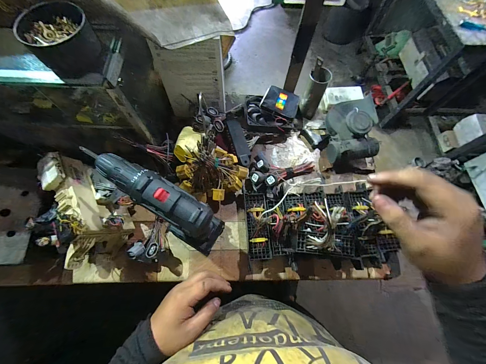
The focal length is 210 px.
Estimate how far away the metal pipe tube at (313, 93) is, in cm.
53.2
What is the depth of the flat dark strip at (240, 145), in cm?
51.4
